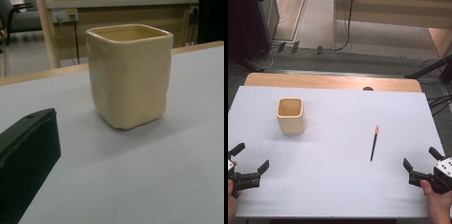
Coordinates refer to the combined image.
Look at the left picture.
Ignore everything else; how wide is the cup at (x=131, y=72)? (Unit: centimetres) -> 9.8 cm
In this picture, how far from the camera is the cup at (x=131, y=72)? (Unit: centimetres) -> 21.2 cm
